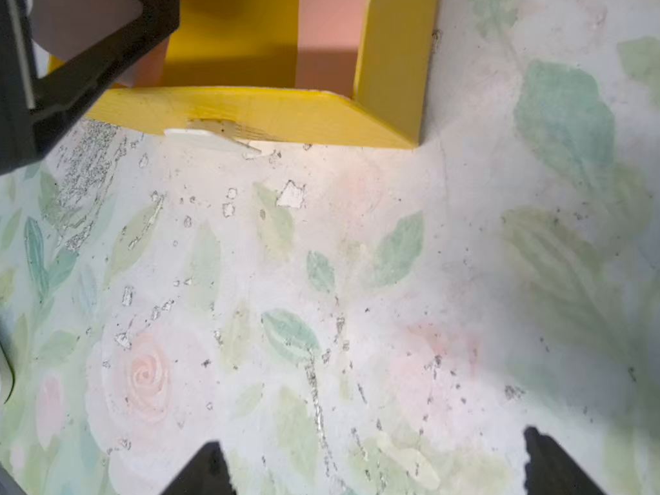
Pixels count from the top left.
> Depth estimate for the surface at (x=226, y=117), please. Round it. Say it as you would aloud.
eighteen centimetres
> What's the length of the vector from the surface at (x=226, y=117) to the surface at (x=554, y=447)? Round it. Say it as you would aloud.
sixteen centimetres
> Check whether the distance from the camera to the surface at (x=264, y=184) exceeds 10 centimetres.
yes
